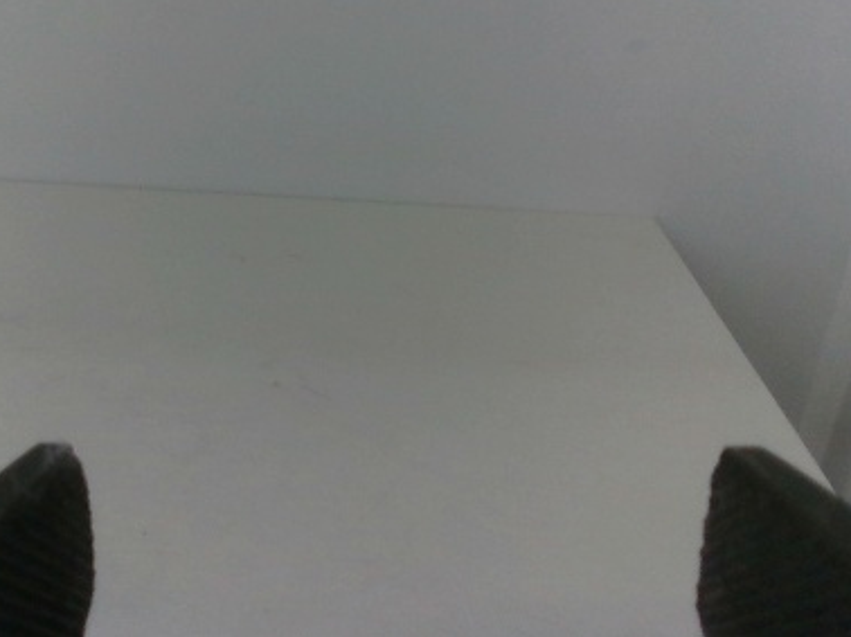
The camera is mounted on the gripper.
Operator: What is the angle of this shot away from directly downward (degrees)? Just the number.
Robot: 62
